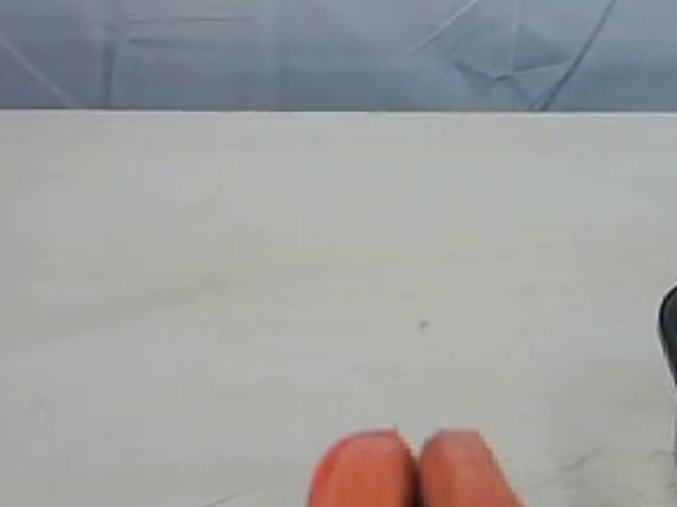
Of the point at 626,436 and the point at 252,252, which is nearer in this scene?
the point at 626,436

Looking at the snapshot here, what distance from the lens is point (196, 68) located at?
75.8 cm

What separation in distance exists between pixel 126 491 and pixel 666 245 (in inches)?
11.59

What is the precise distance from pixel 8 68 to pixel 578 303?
0.435m

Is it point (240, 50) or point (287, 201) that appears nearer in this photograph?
point (287, 201)

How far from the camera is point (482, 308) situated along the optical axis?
510mm

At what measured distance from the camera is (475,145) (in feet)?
2.171

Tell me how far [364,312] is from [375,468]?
1.316 feet

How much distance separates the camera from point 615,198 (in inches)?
23.82

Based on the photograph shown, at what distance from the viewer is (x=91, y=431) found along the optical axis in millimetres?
437

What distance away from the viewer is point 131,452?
427mm

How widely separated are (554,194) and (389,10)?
7.73 inches

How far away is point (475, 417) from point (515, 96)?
370 millimetres

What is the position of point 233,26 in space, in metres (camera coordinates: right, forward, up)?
(-0.068, 0.742, 0.147)

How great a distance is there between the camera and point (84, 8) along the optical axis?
0.740 meters

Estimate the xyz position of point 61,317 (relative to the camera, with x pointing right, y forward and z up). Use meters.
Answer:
(-0.119, 0.503, -0.027)

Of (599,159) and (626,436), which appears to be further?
(599,159)

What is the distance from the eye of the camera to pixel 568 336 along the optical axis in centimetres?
49.3

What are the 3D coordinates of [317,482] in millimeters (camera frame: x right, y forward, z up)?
(-7, 409, -81)

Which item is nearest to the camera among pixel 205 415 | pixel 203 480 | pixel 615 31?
pixel 203 480

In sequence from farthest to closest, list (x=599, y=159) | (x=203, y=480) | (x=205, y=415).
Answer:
(x=599, y=159) → (x=205, y=415) → (x=203, y=480)

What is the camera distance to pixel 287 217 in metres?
0.584

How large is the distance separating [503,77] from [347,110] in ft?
0.352
